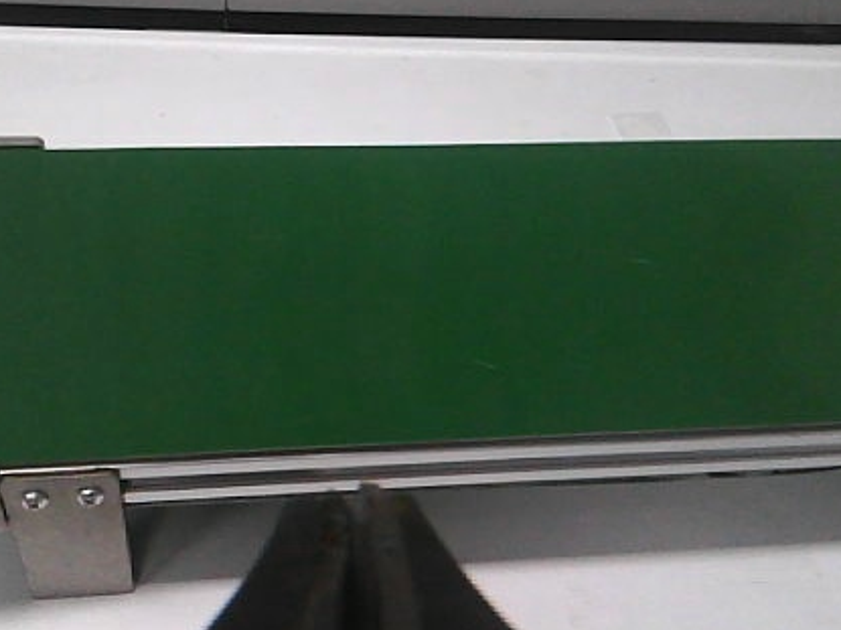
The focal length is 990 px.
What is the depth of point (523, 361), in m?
0.327
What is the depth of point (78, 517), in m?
0.300
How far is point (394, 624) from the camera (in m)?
0.087
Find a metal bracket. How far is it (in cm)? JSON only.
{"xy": [65, 511], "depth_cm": 29.8}
